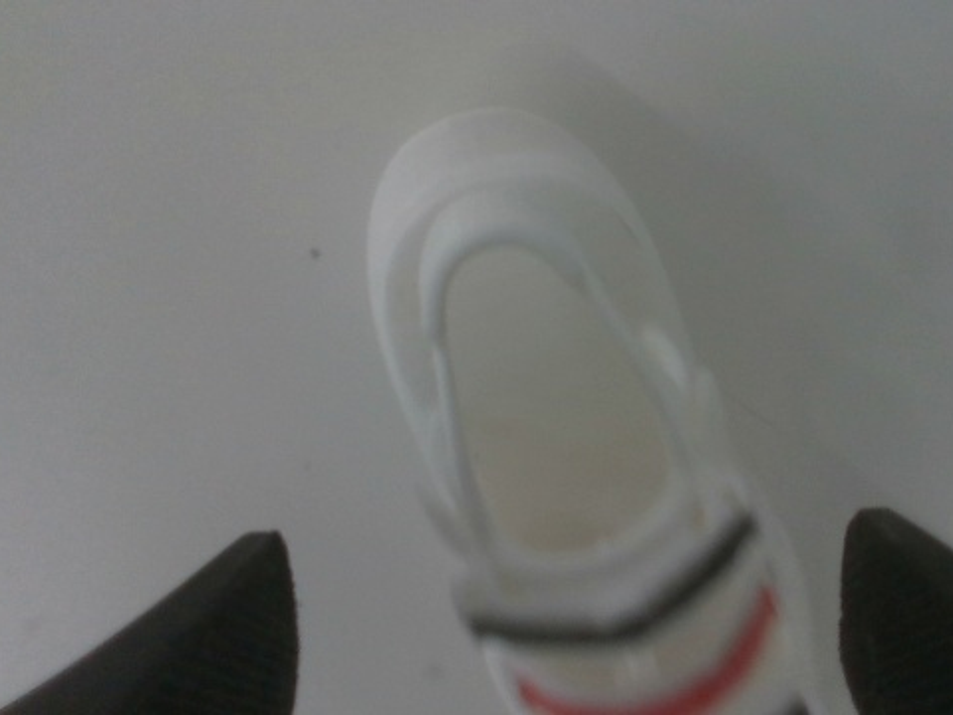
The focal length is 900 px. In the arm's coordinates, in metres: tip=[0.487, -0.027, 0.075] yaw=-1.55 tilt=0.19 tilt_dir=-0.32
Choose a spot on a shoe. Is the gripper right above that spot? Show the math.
Shoe: pixel (550, 398)
Where the gripper would land: (561, 465)
Gap right in the image ≈ -0.001 m
Gap up in the image ≈ 0.013 m
Image right, in the arm's axes = (cos(yaw), sin(yaw)) = (cos(-1.55), sin(-1.55)) = (0.021, -1.000)
Image up, in the arm's axes = (-sin(yaw), cos(yaw)) = (1.000, 0.021)
Move = gap right × image right + gap up × image up = -0.001 × (0.021, -1.000) + 0.013 × (1.000, 0.021) = (0.013, 0.001) m
Goal = tip + move = (0.487, -0.027) + (0.013, 0.001) = (0.500, -0.026) m
Length of the move = √(0.013² + 0.001²) = 0.013 m
Lined up (within 0.02 m)? 0.013 < 0.02, so yes
